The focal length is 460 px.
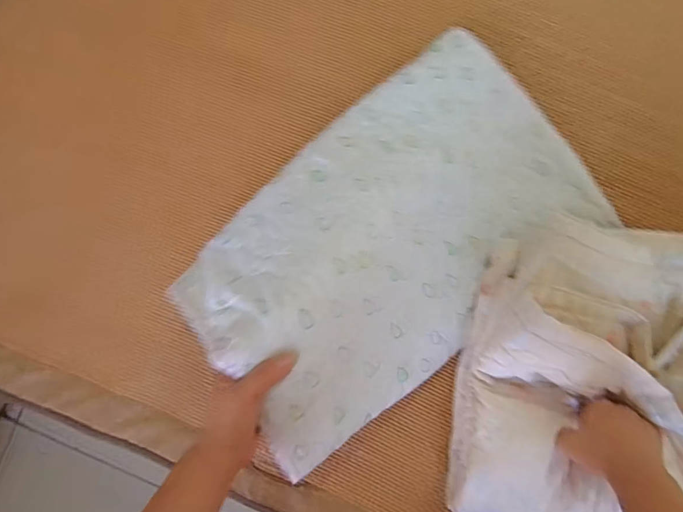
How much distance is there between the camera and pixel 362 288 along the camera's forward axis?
0.479 meters

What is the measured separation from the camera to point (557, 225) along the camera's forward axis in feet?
1.488

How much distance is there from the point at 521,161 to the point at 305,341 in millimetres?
334

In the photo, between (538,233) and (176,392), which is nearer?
(538,233)

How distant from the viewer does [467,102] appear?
0.547 meters

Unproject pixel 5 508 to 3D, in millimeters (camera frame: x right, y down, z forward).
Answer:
(-765, 578, 1113)

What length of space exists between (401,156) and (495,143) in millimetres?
122

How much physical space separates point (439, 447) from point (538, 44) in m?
0.550

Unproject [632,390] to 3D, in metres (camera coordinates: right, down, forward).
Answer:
(0.297, 0.137, 0.445)

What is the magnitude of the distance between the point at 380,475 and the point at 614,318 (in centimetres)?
33.8

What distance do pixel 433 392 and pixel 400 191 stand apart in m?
0.257

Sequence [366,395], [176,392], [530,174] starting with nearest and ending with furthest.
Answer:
[366,395], [530,174], [176,392]

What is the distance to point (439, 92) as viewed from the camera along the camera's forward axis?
0.546 meters

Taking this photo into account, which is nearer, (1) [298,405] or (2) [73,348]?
(1) [298,405]

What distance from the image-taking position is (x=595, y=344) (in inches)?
16.82

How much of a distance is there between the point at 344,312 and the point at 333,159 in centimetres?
17.4

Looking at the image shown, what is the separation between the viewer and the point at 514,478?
1.515 feet

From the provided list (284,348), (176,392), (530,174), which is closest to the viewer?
(284,348)

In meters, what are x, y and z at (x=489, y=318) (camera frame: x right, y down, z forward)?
(0.169, 0.071, 0.509)

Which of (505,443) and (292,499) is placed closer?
(505,443)

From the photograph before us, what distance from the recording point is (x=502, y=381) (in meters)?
0.492

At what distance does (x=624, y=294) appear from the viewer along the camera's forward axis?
1.493ft

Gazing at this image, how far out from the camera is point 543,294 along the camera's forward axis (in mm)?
448
